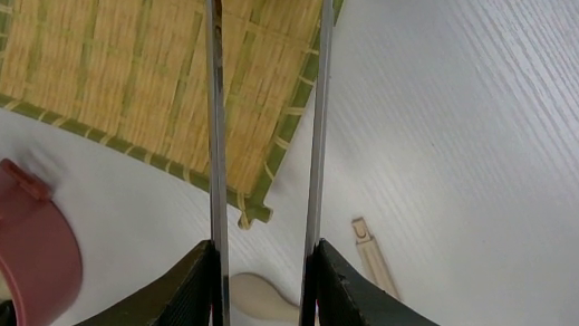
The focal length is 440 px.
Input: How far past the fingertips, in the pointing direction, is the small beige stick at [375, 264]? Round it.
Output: About 7 centimeters
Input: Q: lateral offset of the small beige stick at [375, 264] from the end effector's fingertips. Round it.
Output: 7 centimeters to the right
